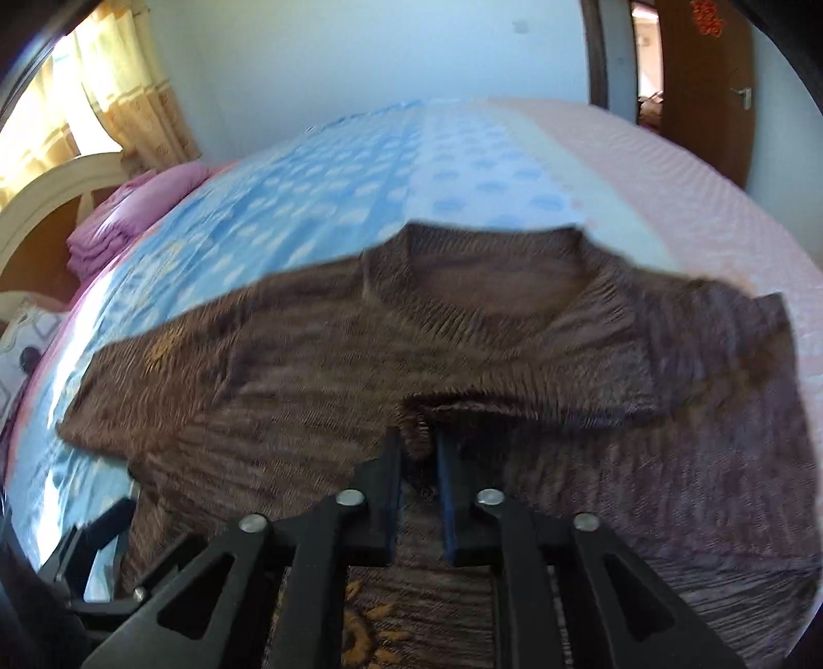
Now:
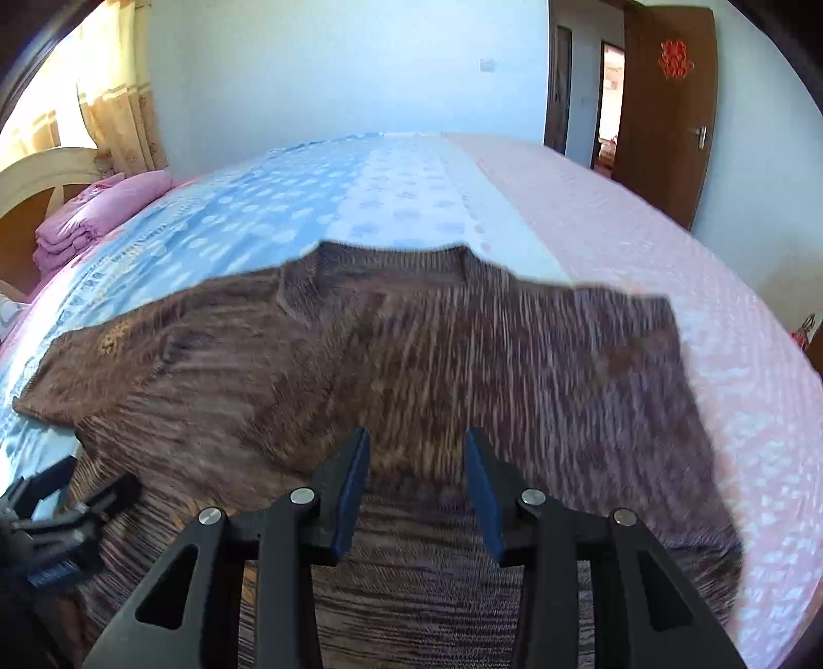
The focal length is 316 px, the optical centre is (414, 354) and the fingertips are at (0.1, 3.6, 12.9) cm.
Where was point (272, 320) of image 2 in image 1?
[363, 326]
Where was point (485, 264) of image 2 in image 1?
[601, 249]
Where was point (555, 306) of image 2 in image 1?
[675, 302]
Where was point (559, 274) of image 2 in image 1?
[669, 260]
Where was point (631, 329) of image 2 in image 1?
[749, 331]
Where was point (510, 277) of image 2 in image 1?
[629, 265]
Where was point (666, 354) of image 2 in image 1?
[785, 362]
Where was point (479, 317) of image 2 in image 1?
[600, 316]
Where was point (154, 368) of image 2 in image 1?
[216, 391]
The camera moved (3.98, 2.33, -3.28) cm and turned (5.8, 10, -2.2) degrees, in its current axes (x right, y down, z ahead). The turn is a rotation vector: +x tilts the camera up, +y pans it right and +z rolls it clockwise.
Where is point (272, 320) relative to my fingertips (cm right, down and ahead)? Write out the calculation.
Same point in image 1: (363, 326)
Lens distortion: too large to triangulate
Estimated depth ≈ 20.4 cm
Right of the camera ≈ -9.9 cm
Down from the camera ≈ -2.4 cm
From the fingertips = (right, down, depth) - fingertips = (-9.9, -2.4, 20.4) - (0.1, 3.6, 12.9) = (-10.0, -6.0, 7.5) cm
Between the fingers? no
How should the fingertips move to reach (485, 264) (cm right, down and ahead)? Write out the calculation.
Same point in image 1: (601, 249)
Lens distortion: too large to triangulate
Estimated depth ≈ 23.3 cm
Right of the camera ≈ 5.5 cm
Down from the camera ≈ -7.0 cm
From the fingertips = (right, down, depth) - fingertips = (5.5, -7.0, 23.3) - (0.1, 3.6, 12.9) = (5.4, -10.6, 10.4) cm
Between the fingers? no
